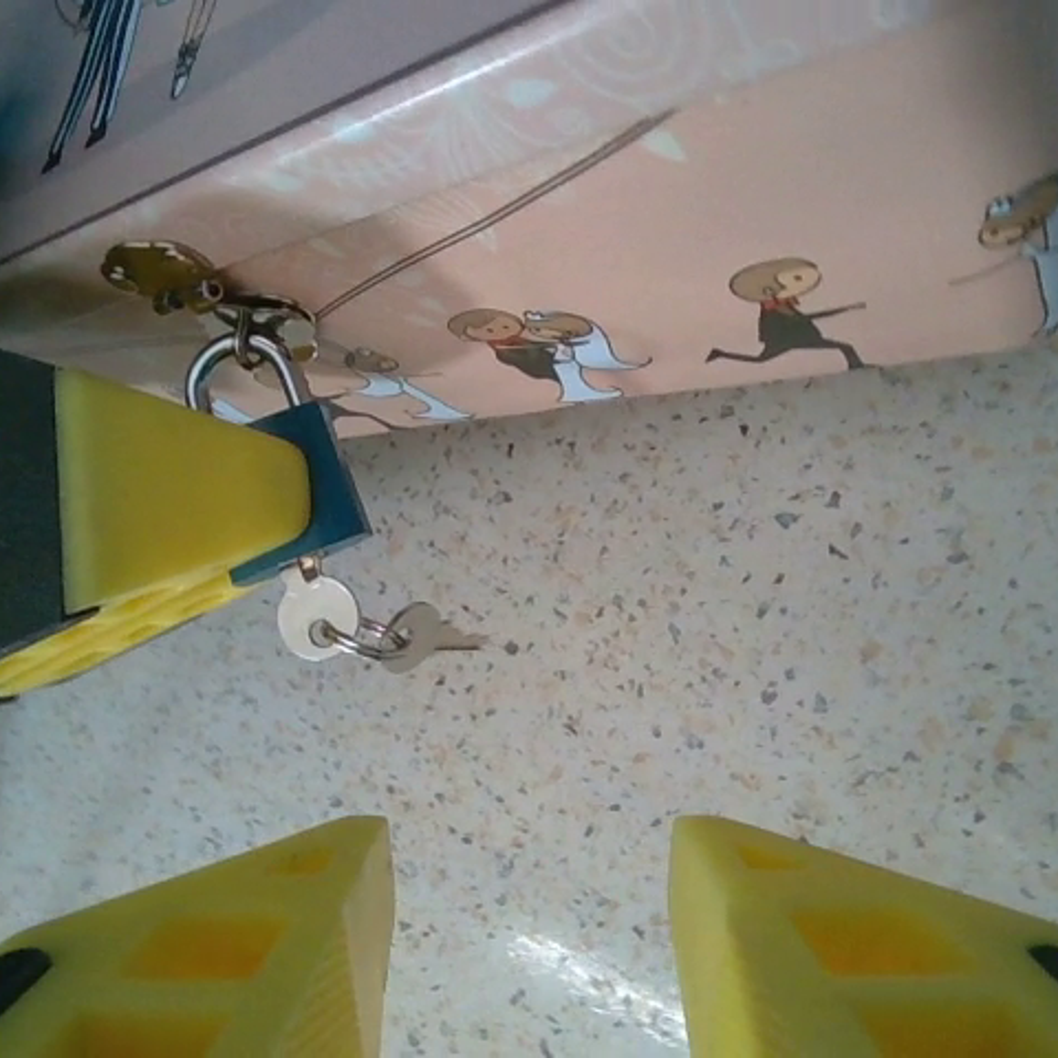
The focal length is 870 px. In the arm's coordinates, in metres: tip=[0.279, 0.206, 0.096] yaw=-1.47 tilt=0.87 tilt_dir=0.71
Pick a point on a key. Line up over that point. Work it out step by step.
Key: pixel (316, 600)
Going straight down, the gripper lands at: (791, 799)
Offset right in the image ≈ -0.053 m
Offset up in the image ≈ 0.034 m
Image right, in the arm's axes = (cos(yaw), sin(yaw)) = (cos(-1.47), sin(-1.47)) = (0.101, -0.995)
Image up, in the arm's axes = (-sin(yaw), cos(yaw)) = (0.995, 0.101)
Move = offset right × image right + offset up × image up = -0.053 × (0.101, -0.995) + 0.034 × (0.995, 0.101) = (0.028, 0.056) m
New position = tip + move = (0.279, 0.206) + (0.028, 0.056) = (0.307, 0.262) m
Distance to move = √(0.028² + 0.056²) = 0.063 m
Lined up already (within 0.02 m)? 0.063 ≥ 0.02, so no
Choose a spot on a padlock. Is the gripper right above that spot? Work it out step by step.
Padlock: pixel (340, 523)
Going straight down, the gripper lands at: (791, 799)
Offset right in the image ≈ -0.047 m
Offset up in the image ≈ 0.047 m
Image right, in the arm's axes = (cos(yaw), sin(yaw)) = (cos(-1.47), sin(-1.47)) = (0.101, -0.995)
Image up, in the arm's axes = (-sin(yaw), cos(yaw)) = (0.995, 0.101)
Move = offset right × image right + offset up × image up = -0.047 × (0.101, -0.995) + 0.047 × (0.995, 0.101) = (0.042, 0.052) m
New position = tip + move = (0.279, 0.206) + (0.042, 0.052) = (0.321, 0.258) m
Distance to move = √(0.042² + 0.052²) = 0.067 m
Lined up (within 0.02 m)? 0.067 ≥ 0.02, so no
